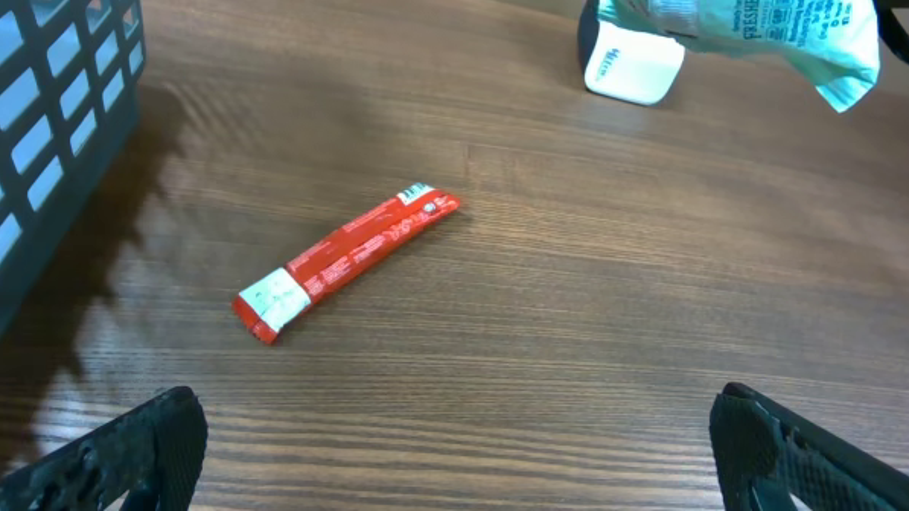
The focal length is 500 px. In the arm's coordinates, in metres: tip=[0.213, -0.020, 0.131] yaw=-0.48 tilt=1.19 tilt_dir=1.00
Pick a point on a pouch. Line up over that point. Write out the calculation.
Pouch: pixel (749, 19)
Spot straight below the gripper: below the image
Error right in the image: about 0.062 m
Error up in the image: about 0.086 m
Image right, in the arm's axes = (cos(yaw), sin(yaw)) = (cos(-0.48), sin(-0.48)) = (0.887, -0.462)
Image up, in the arm's axes = (-sin(yaw), cos(yaw)) = (0.462, 0.887)
Move = error right * image right + error up * image up = 0.062 * (0.887, -0.462) + 0.086 * (0.462, 0.887) = (0.095, 0.048) m
Target = tip + move = (0.213, -0.020) + (0.095, 0.048) = (0.308, 0.028) m
Length of the move = sqrt(0.095^2 + 0.048^2) = 0.106 m
Lined up already (within 0.02 m)? 0.106 >= 0.02, so no
